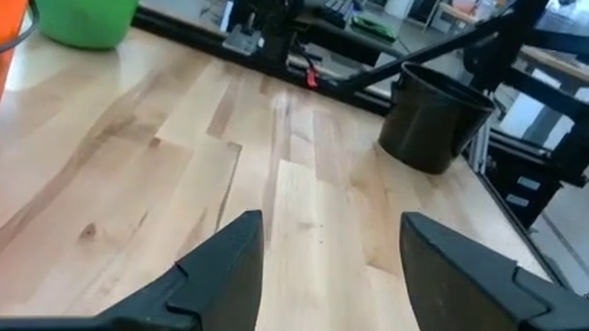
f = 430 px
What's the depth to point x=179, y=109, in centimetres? Point x=179, y=109 sits about 50 centimetres away.
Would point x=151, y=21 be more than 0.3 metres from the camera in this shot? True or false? True.
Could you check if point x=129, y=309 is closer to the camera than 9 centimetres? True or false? True.
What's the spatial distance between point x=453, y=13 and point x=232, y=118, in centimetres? Roughly 382 centimetres.
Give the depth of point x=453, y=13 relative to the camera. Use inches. Its depth is about 150 inches.
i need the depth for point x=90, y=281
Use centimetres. Roughly 26 centimetres from the viewpoint.
